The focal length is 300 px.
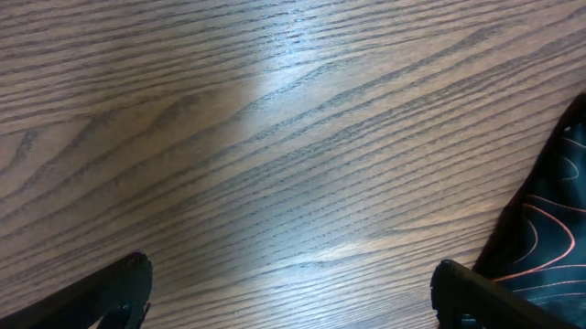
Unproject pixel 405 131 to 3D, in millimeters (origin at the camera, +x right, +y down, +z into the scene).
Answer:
(71, -22, 190)

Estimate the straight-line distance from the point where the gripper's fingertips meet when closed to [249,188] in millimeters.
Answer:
94

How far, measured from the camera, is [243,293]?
0.672ft

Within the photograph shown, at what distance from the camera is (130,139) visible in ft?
0.54

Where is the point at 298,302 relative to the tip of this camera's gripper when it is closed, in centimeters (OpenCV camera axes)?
(0.4, 6.5, 11.9)

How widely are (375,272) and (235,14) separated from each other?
0.636 feet

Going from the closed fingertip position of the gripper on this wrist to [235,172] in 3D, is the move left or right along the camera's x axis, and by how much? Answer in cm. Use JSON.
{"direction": "left", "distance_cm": 3.4}

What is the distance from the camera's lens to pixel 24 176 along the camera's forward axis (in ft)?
0.52

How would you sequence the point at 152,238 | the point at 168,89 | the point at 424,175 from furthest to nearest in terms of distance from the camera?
the point at 424,175 → the point at 152,238 → the point at 168,89

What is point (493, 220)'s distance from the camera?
224 mm

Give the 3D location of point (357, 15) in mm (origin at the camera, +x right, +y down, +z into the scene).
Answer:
(36, -84, 165)

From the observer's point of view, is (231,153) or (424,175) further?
(424,175)

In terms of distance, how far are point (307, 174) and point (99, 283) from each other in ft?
0.43

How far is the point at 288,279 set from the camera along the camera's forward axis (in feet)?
0.68

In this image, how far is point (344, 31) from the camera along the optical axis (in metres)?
0.17

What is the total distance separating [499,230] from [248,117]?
0.21 meters

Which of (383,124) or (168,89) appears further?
(383,124)

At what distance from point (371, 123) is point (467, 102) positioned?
0.07m

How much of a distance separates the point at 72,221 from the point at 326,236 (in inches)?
6.09

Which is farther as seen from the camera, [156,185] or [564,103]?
[564,103]

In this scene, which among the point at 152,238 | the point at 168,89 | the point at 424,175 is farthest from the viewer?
the point at 424,175

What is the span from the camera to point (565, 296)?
0.816ft

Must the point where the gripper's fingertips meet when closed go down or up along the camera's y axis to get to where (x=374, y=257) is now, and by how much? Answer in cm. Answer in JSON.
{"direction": "down", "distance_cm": 3.3}

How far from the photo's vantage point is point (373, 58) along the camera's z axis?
0.17 m

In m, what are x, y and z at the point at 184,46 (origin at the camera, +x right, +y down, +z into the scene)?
(-0.057, -0.063, 0.155)

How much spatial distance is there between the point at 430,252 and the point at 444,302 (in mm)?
148

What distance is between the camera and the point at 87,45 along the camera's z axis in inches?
5.81
